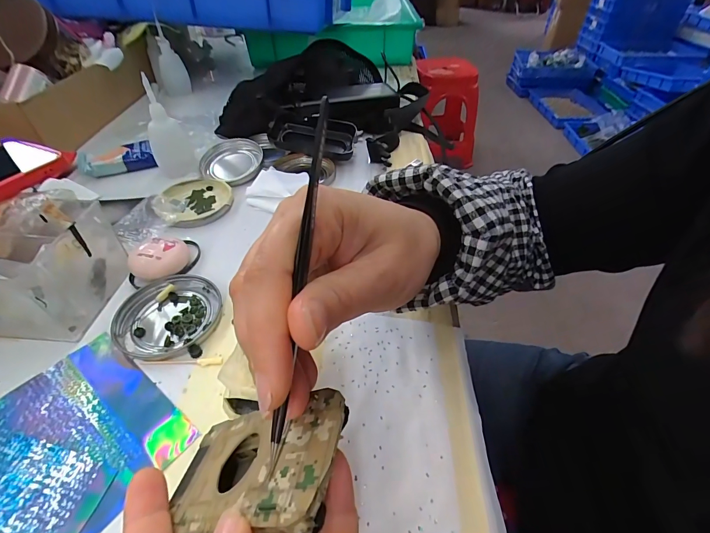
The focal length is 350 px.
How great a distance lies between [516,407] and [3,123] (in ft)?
2.239

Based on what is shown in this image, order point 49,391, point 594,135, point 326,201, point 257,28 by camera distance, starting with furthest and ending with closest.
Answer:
point 594,135 > point 257,28 > point 49,391 > point 326,201

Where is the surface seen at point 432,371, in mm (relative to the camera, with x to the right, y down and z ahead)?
(55, 75, 250)

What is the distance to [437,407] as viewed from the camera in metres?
0.233

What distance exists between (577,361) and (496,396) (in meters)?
0.114

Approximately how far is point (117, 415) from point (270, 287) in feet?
0.626

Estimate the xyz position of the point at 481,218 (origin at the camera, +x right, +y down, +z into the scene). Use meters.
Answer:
(0.070, -0.027, 0.193)

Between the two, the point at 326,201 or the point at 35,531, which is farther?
the point at 35,531

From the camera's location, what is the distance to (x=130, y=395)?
0.237 meters

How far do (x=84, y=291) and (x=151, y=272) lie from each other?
48mm

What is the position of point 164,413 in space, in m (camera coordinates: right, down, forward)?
(-0.125, 0.096, 0.228)

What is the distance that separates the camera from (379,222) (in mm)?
155

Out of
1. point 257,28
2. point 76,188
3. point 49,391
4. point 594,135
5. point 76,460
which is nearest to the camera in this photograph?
point 76,460

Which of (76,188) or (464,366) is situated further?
(76,188)

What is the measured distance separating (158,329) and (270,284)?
0.283 meters

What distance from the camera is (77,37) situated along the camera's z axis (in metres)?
0.515

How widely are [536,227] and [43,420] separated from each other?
15.42 inches

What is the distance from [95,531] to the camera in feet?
0.610

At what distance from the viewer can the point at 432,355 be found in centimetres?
25.9

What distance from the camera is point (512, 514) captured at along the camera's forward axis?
357 millimetres

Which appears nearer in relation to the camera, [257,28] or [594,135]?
[257,28]

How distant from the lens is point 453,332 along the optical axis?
27.2 cm

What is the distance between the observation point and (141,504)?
0.142m
